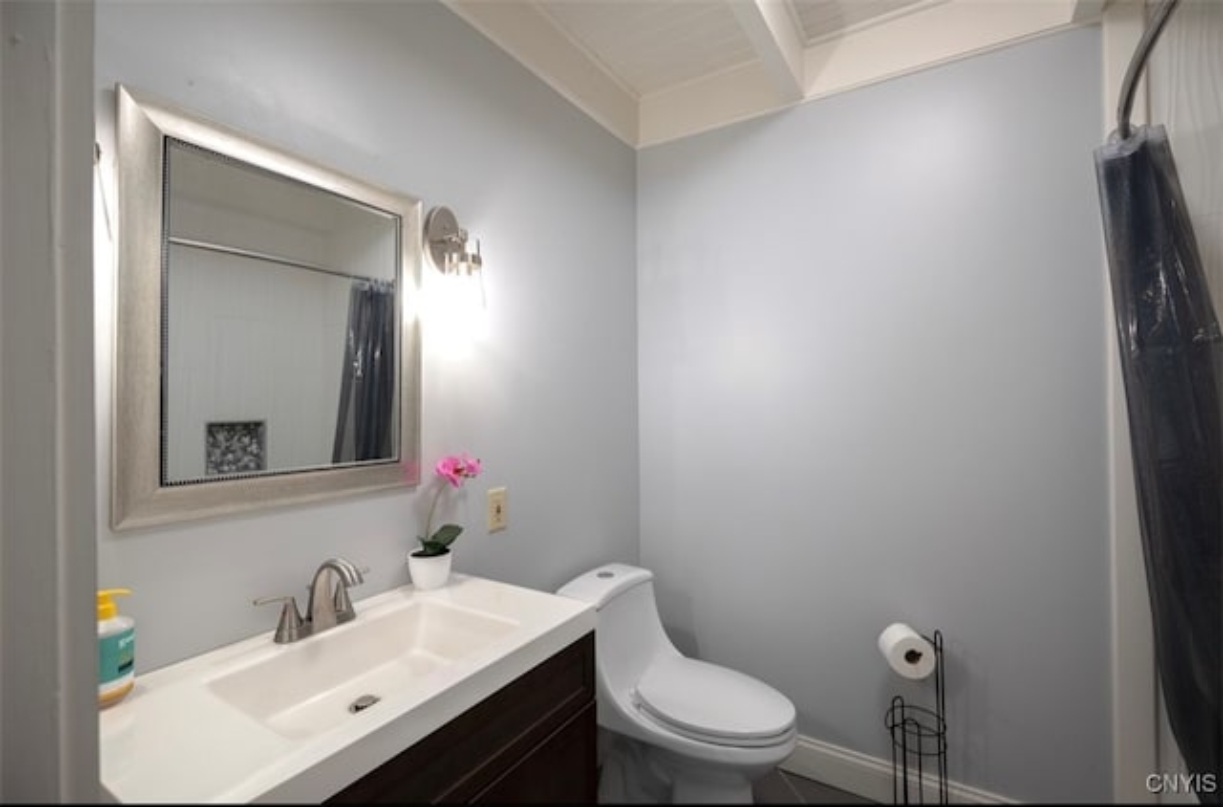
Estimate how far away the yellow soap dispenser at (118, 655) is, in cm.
69.8
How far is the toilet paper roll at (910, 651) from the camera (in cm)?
142.8
